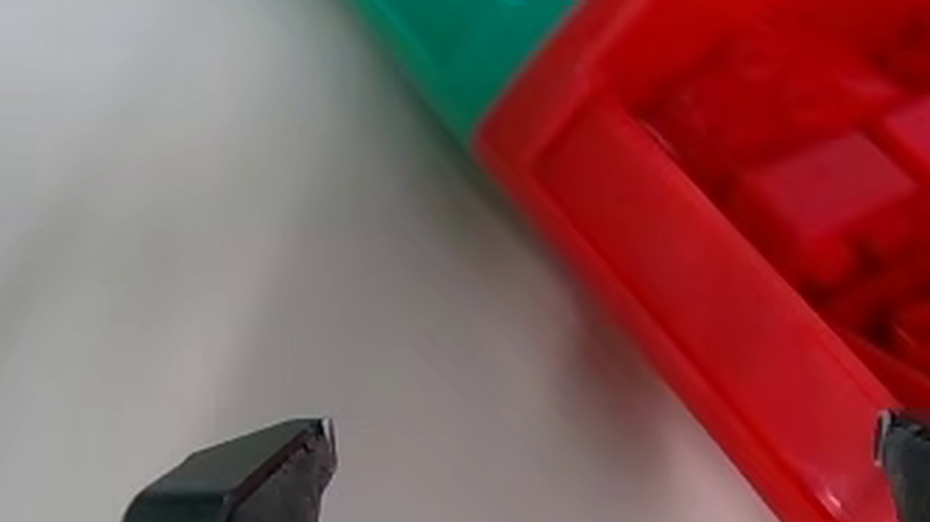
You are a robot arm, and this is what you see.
Edge to edge, the small red block at <836, 196> spans 2.2 centimetres.
